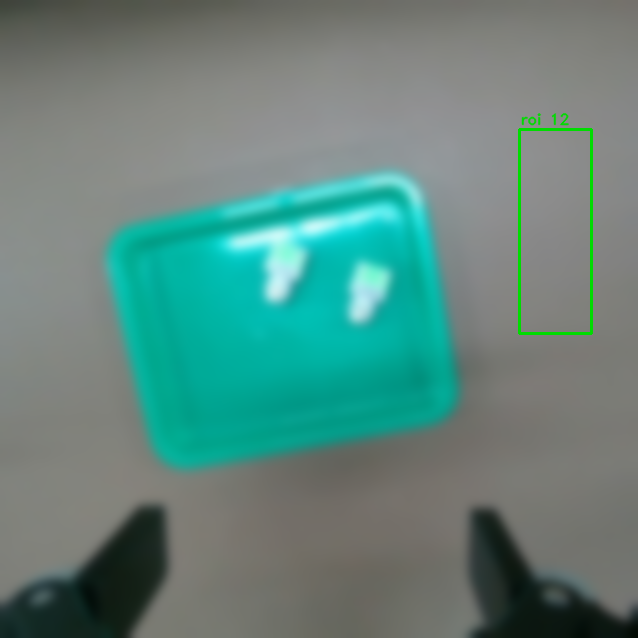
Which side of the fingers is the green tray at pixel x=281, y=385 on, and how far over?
69mm left
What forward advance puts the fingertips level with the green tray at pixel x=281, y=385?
around 404mm
